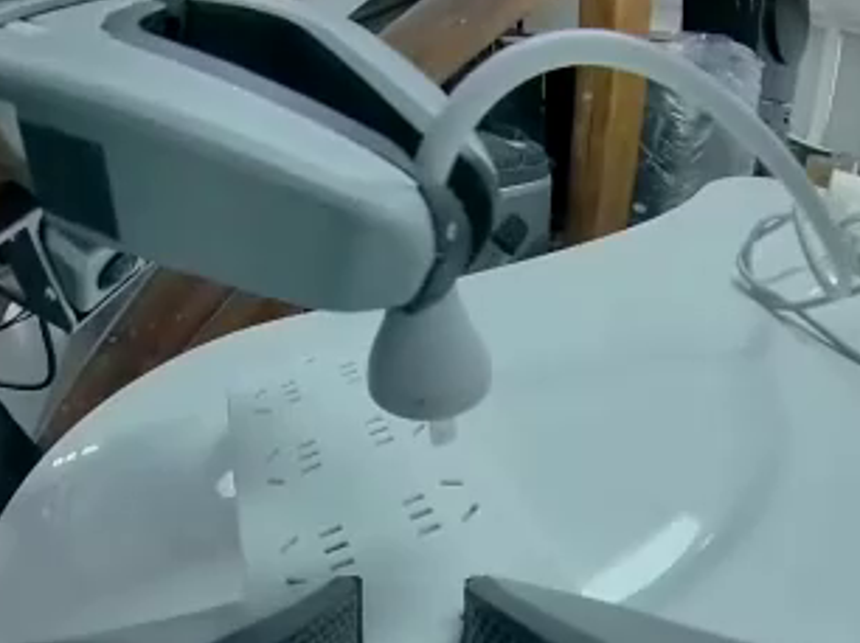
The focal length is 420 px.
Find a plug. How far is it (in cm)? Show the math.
Pixel: (428, 358)
Edge pixels: (369, 391), (479, 335)
Size in the image = sqrt((479 - 369)^2 + (391 - 335)^2) = 123 px
Real size: about 3.1 cm
Depth = focal length * real size / size in the image = 420 * 3.1 / 123 = 10.6 cm
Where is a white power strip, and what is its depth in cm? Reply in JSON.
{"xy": [341, 512], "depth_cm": 12.8}
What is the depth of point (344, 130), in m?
0.069
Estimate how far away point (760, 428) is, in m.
0.178
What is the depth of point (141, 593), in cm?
14.1
